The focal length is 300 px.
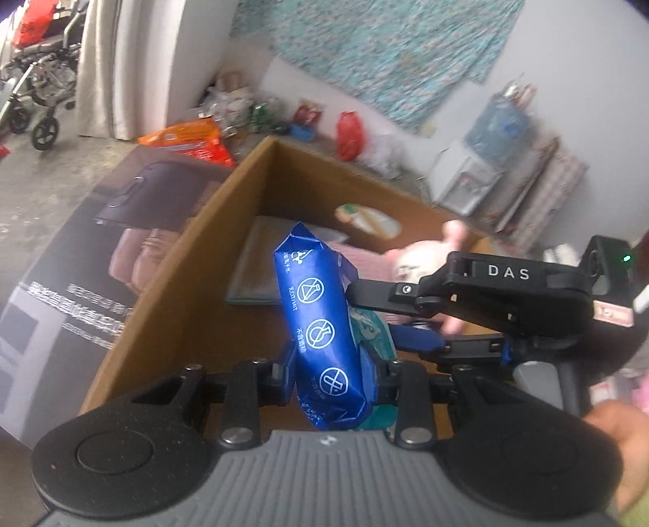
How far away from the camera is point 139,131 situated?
1.201m

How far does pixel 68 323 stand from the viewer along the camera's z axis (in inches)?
9.37

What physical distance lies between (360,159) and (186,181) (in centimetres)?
145.9

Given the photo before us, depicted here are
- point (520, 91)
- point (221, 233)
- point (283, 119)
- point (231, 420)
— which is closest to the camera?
point (231, 420)

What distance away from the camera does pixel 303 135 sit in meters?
1.691

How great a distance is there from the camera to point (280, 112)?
1698 millimetres

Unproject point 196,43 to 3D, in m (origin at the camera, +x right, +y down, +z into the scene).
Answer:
(-0.632, -1.123, 1.043)

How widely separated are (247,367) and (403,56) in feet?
5.964

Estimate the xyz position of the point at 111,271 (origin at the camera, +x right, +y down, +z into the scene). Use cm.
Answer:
(-25.3, -0.5, 29.3)

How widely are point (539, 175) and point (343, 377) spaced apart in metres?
2.076

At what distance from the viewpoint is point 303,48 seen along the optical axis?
1.382 m

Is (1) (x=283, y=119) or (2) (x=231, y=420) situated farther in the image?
(1) (x=283, y=119)

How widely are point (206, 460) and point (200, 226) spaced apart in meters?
0.189

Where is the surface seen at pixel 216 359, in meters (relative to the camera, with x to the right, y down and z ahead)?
(-0.104, 0.079, 0.267)

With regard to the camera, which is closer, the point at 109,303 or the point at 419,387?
the point at 419,387

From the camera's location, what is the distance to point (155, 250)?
1.086ft

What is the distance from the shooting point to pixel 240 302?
0.312 metres

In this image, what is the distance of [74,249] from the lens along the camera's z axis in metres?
0.288

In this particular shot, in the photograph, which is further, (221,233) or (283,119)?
(283,119)

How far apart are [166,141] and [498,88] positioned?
71.36 inches

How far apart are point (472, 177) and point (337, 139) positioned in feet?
2.678

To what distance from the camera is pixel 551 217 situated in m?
1.615

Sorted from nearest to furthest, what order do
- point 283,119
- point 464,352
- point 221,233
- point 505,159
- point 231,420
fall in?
point 231,420 < point 464,352 < point 221,233 < point 505,159 < point 283,119
